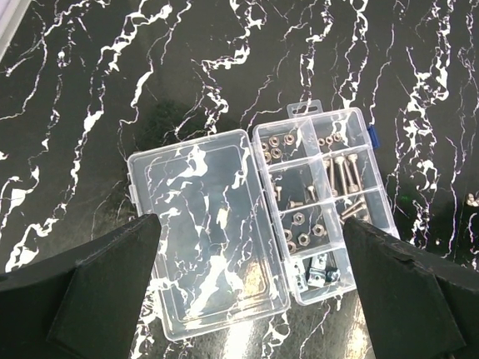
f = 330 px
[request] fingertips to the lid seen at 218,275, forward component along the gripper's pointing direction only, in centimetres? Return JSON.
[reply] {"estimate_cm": 7.5}
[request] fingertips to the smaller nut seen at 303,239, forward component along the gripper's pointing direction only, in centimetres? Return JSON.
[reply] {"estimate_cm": 11.8}
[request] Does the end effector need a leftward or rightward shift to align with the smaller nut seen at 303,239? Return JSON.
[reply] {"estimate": "right"}
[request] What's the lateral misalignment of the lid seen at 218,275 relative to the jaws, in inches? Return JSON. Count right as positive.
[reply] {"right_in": -1.6}
